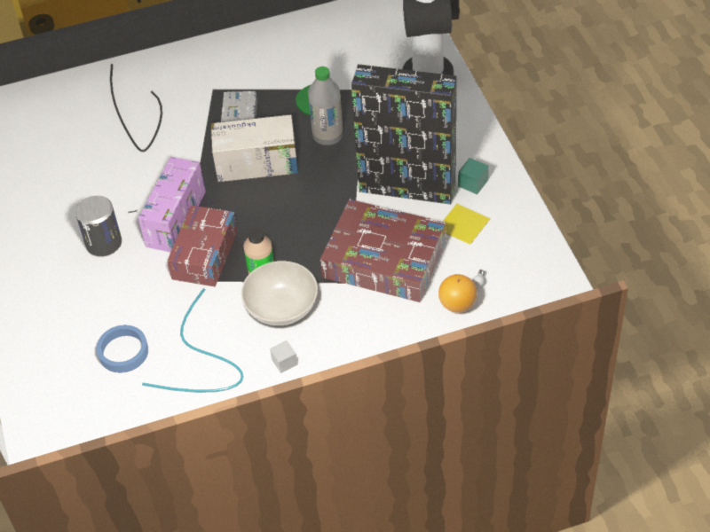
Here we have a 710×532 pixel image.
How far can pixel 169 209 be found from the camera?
272.2 cm

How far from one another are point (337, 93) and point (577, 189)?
46.58 inches

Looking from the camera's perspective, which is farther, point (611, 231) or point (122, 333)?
point (611, 231)

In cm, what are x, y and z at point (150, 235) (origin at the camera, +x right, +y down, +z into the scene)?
(-40.6, -6.1, 274.6)

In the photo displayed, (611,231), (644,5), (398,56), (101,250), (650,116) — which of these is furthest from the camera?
(644,5)

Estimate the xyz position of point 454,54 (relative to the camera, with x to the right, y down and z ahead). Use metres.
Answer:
(0.223, -0.473, 3.095)

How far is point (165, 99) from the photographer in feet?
10.008

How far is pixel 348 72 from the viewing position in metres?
3.077

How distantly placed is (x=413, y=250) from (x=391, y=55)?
0.624m

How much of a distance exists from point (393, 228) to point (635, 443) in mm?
983

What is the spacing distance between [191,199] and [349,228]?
33.7 centimetres

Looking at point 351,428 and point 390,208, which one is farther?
point 390,208

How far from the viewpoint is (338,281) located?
2701mm

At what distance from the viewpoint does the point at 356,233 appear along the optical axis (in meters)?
2.700

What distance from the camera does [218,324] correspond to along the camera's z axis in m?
2.653

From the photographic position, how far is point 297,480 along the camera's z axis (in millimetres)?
2636

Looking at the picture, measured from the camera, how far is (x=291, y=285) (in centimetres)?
269.0
